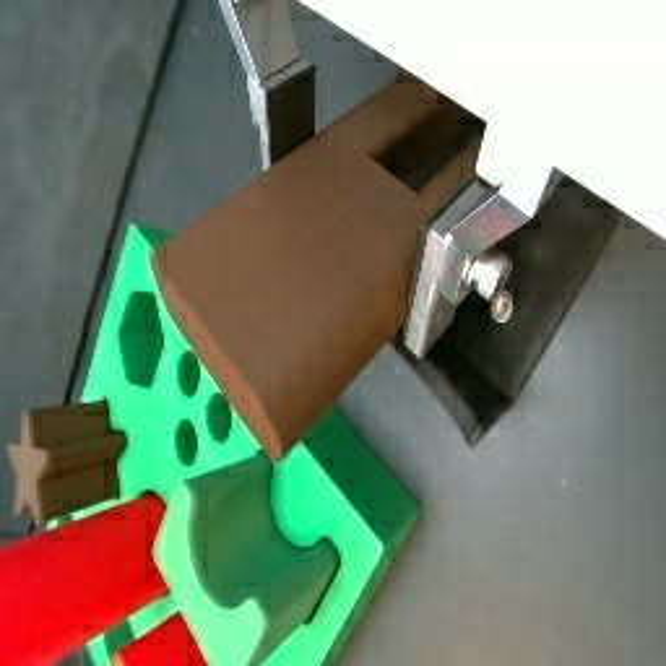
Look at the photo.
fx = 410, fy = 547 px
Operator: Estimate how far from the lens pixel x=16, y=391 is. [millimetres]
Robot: 406 millimetres from the camera.
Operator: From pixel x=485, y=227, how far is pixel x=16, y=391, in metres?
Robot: Estimated: 0.466 metres.
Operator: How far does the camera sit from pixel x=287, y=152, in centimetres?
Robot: I'd say 16.4 centimetres.
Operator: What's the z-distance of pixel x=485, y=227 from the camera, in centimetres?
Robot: The depth is 10.8 centimetres.
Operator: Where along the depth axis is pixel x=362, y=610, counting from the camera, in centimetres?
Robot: Pixel x=362, y=610 sits about 22.7 centimetres away.
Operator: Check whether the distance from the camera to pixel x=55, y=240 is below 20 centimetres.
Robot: no
